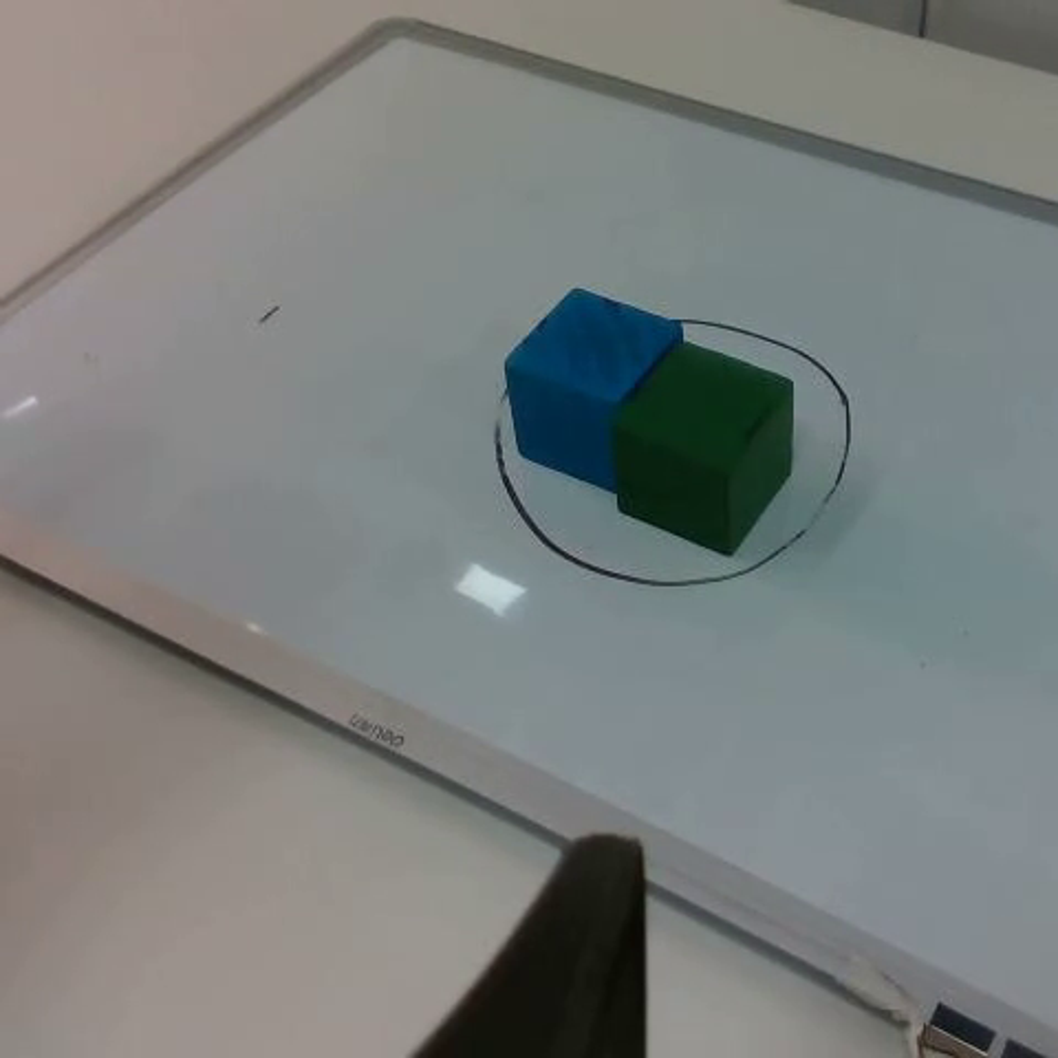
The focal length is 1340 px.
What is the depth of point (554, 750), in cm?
44.3
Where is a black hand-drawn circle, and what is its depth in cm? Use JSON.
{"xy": [605, 571], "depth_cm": 49.3}
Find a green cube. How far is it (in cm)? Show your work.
Pixel: (702, 435)
Opposite edges: (669, 529), (737, 359)
Size in the image = sqrt((737 - 669)**2 + (529 - 359)**2) = 183 px
Actual size ~ 6.7 cm
Distance from the camera = focal length * actual size / size in the image = 1340 * 6.7 / 183 = 49.1 cm
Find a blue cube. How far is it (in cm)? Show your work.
Pixel: (596, 347)
Opposite edges: (543, 463), (616, 302)
Size in the image = sqrt((616 - 543)**2 + (463 - 302)**2) = 177 px
Actual size ~ 6.7 cm
Distance from the camera = focal length * actual size / size in the image = 1340 * 6.7 / 177 = 50.7 cm
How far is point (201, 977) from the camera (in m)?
0.398
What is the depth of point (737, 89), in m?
0.718
